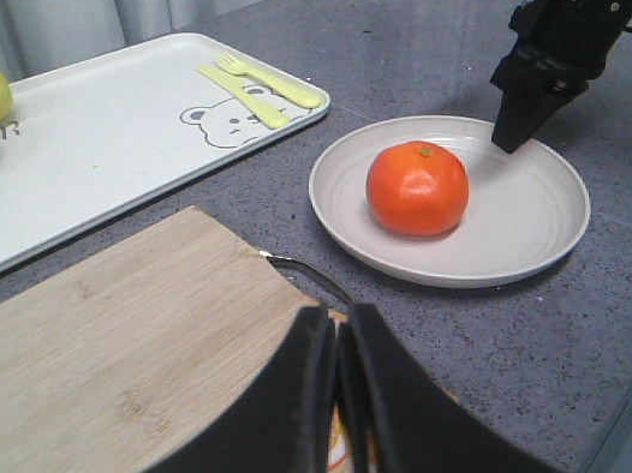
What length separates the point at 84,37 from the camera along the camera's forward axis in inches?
26.86

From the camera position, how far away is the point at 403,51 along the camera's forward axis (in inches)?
26.73

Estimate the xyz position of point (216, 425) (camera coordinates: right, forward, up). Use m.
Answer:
(-0.012, 0.076, -0.024)

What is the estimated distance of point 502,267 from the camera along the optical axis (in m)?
0.390

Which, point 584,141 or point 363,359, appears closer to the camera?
point 363,359

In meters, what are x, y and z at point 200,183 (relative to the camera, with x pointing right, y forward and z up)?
(-0.095, 0.484, 0.044)

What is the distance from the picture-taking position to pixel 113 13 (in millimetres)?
695

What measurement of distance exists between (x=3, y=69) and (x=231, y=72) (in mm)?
242

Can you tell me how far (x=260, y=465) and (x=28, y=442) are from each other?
27.3cm

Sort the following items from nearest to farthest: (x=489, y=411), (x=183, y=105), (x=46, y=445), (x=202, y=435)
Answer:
(x=202, y=435) → (x=46, y=445) → (x=489, y=411) → (x=183, y=105)

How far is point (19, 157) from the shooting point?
0.515 metres

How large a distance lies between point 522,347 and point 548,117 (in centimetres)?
19.1

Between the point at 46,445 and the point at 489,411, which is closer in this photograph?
the point at 46,445

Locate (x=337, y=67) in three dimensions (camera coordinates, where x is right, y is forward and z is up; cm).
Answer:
(2.3, 65.0, 18.9)

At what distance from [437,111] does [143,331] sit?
0.356 m

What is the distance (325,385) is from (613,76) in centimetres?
62.7

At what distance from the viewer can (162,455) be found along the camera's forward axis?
0.933 ft

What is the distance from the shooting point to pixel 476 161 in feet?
1.602

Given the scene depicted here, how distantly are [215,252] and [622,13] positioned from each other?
31.0 cm

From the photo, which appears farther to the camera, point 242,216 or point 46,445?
point 242,216

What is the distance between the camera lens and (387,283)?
1.277 ft

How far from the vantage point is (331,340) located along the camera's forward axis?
0.379ft

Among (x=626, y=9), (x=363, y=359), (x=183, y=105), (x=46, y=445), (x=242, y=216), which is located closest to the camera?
(x=363, y=359)
